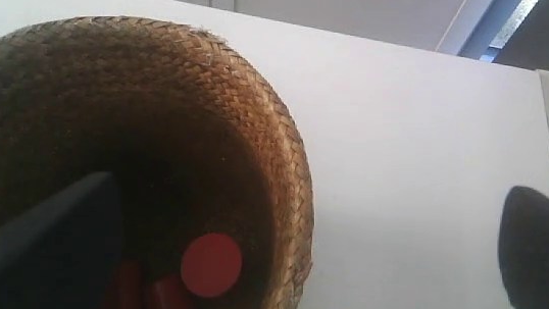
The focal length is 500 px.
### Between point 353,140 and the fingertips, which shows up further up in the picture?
point 353,140

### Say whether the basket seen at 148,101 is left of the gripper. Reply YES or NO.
YES

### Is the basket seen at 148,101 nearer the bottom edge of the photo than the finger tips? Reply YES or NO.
NO

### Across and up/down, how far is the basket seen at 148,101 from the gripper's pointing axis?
left 12.6 cm, down 7.6 cm

